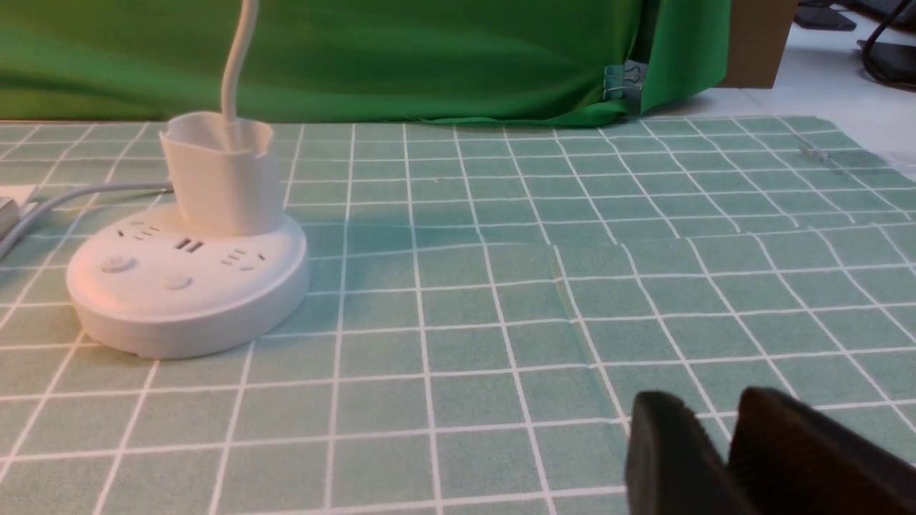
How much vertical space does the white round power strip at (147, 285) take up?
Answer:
0.033m
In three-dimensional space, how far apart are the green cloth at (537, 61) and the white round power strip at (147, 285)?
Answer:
0.396m
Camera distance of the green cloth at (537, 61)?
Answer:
0.596m
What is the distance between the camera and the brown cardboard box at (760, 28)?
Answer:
0.675m
